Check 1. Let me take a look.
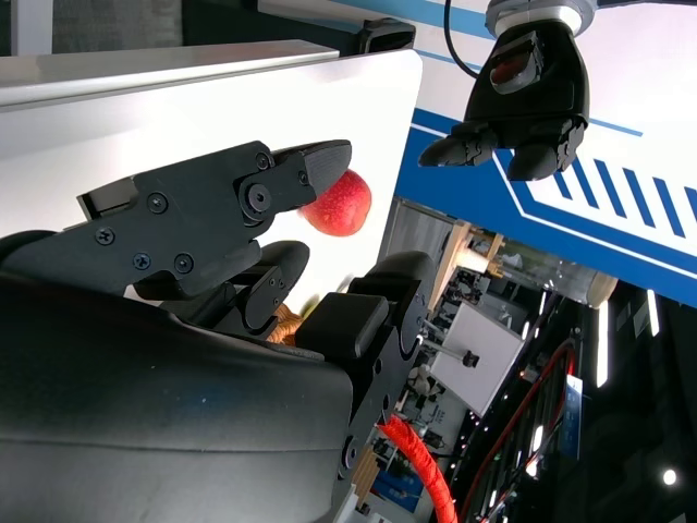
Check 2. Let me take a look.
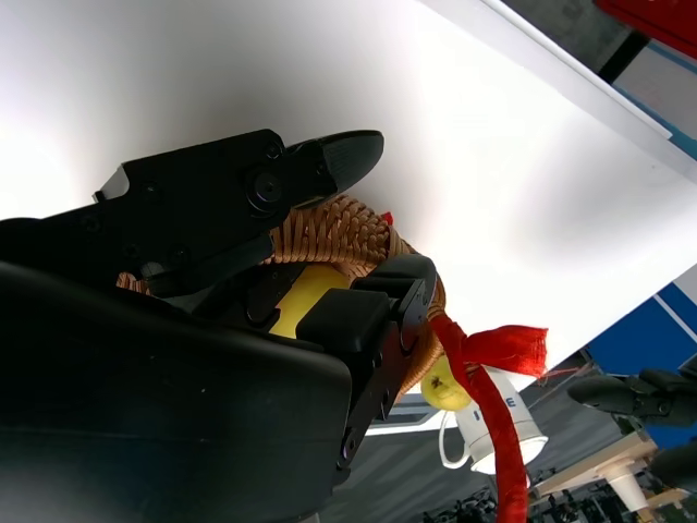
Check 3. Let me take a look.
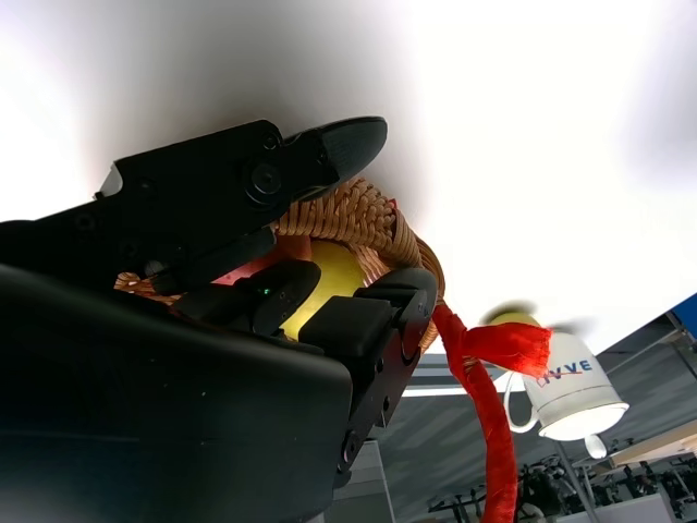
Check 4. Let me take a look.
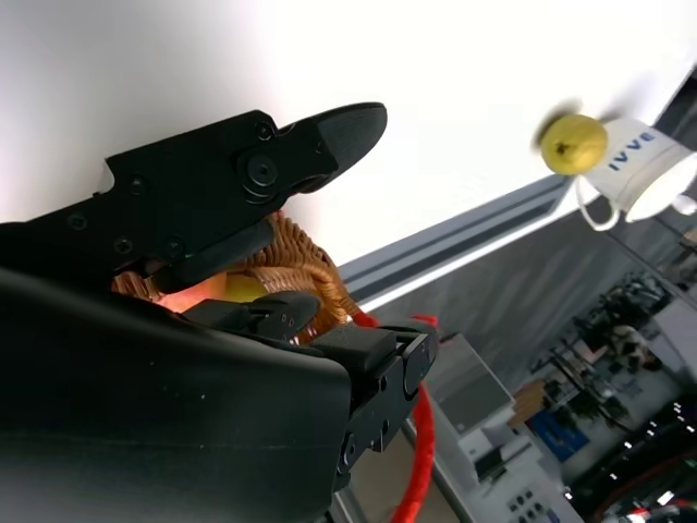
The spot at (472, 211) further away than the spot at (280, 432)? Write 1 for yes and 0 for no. 1
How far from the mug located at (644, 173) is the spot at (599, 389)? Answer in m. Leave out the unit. 4.82
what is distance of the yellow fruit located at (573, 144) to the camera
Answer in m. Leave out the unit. 0.39
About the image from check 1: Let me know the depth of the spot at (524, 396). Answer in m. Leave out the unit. 4.76
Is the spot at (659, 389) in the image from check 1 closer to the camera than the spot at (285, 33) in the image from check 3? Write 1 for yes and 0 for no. 0
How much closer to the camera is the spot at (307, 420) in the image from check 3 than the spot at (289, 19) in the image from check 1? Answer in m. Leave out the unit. 0.91
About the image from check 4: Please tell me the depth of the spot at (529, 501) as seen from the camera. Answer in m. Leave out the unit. 2.37
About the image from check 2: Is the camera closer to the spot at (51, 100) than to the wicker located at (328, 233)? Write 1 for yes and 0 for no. 0
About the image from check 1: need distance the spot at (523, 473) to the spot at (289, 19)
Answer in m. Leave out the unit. 4.40
